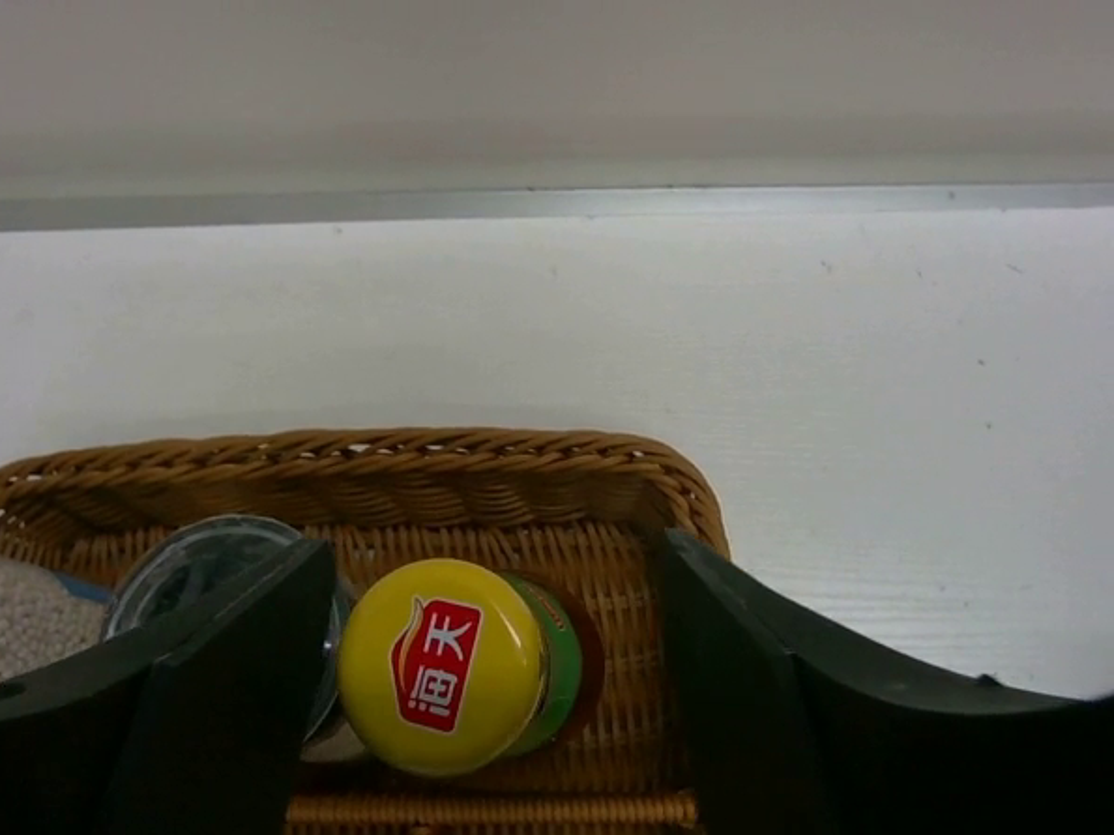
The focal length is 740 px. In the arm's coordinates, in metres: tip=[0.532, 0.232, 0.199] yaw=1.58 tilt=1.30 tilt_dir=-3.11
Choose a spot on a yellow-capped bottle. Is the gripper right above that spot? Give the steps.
Yellow-capped bottle: pixel (440, 665)
Where the gripper would land: (538, 671)
Error right in the image ≈ -0.005 m
Error up in the image ≈ -0.027 m
Image right, in the arm's axes = (cos(yaw), sin(yaw)) = (cos(1.58), sin(1.58)) = (-0.009, 1.000)
Image up, in the arm's axes = (-sin(yaw), cos(yaw)) = (-1.000, -0.009)
Move = error right × image right + error up × image up = -0.005 × (-0.009, 1.000) + (-0.027) × (-1.000, -0.009) = (0.027, -0.005) m
New position = tip + move = (0.532, 0.232) + (0.027, -0.005) = (0.559, 0.227) m
Distance to move = √(0.027² + (-0.005)²) = 0.027 m
Lined up (within 0.02 m)? 0.027 ≥ 0.02, so no
